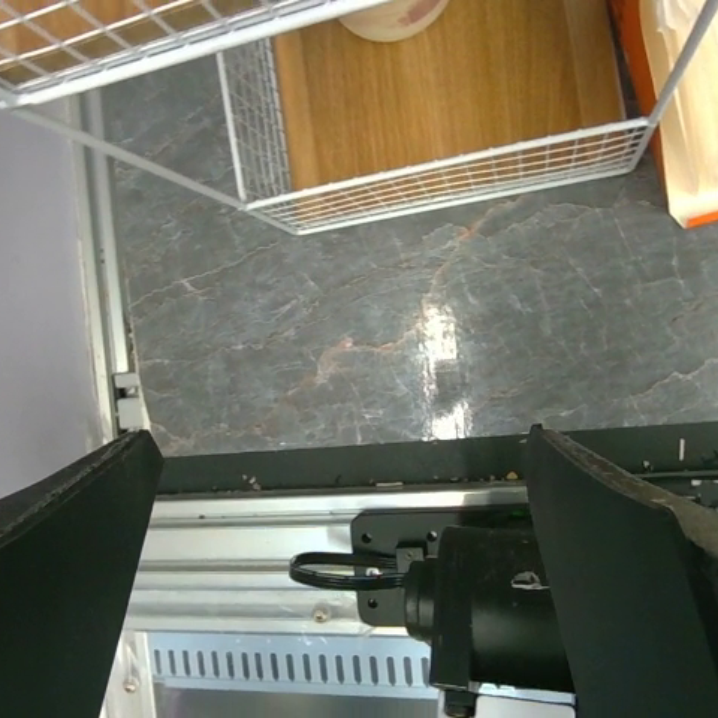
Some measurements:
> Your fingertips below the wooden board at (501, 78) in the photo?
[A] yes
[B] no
[A] yes
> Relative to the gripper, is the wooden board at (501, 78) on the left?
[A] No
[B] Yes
[A] No
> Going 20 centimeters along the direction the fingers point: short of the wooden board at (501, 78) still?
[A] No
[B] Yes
[B] Yes
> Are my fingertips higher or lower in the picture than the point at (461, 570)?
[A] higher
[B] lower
[A] higher
